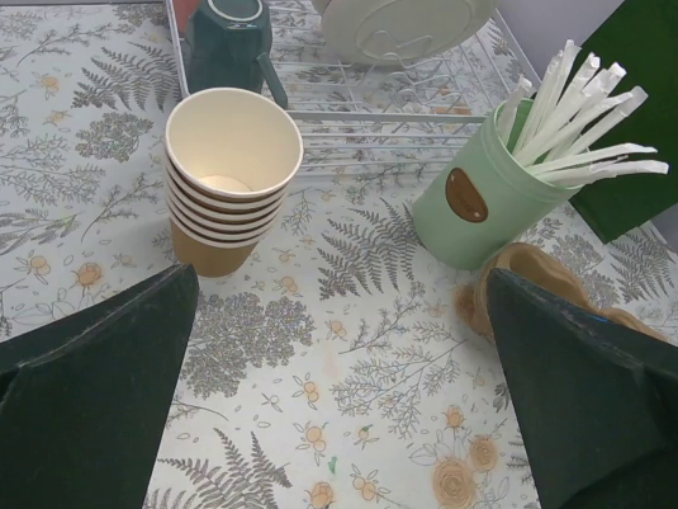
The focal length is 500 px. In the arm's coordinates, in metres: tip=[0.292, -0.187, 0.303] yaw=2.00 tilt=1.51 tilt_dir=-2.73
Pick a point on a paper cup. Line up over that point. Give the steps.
Paper cup: at (235, 145)
Where the gripper would land: (205, 454)
Error right in the image ≈ -0.029 m (measured in the arm's xy plane; from this camera angle, the point appears right of the landing spot)
Error up in the image ≈ 0.168 m
Image right, in the arm's axes = (cos(yaw), sin(yaw)) = (cos(2.00), sin(2.00)) = (-0.416, 0.909)
Image up, in the arm's axes = (-sin(yaw), cos(yaw)) = (-0.909, -0.416)
Move = error right × image right + error up × image up = -0.029 × (-0.416, 0.909) + 0.168 × (-0.909, -0.416) = (-0.141, -0.096) m
Goal = tip + move = (0.292, -0.187) + (-0.141, -0.096) = (0.151, -0.283) m
Distance to move = √((-0.141)² + (-0.096)²) = 0.171 m
Lined up to begin with (within 0.02 m)? 0.171 ≥ 0.02, so no
